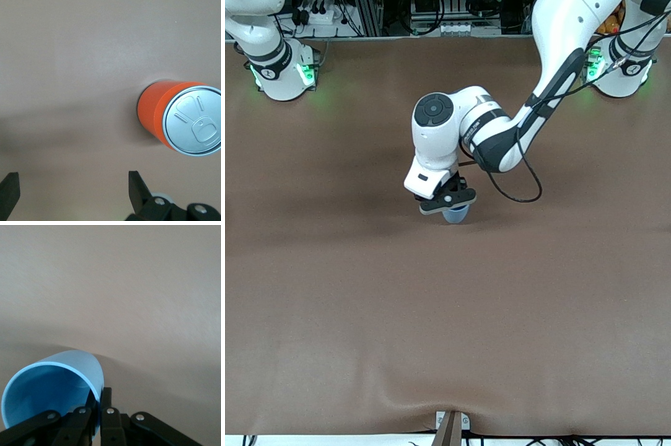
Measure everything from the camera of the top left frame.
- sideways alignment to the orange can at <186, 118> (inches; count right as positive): 9.6
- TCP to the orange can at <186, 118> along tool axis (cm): 25.9
